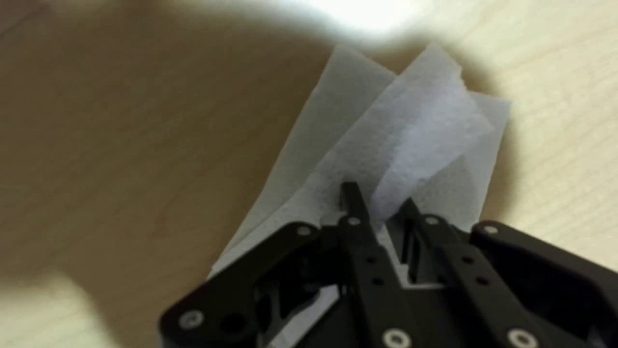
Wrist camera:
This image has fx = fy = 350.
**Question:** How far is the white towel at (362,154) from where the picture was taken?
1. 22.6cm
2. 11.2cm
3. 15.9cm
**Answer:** 3

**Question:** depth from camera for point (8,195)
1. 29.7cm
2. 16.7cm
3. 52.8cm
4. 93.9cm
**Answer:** 2

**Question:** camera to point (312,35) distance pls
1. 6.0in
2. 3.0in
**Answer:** 1

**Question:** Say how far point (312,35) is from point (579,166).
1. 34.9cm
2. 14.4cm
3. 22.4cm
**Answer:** 2

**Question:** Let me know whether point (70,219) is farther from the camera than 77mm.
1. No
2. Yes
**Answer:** 2

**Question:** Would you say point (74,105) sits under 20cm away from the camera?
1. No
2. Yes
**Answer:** 2

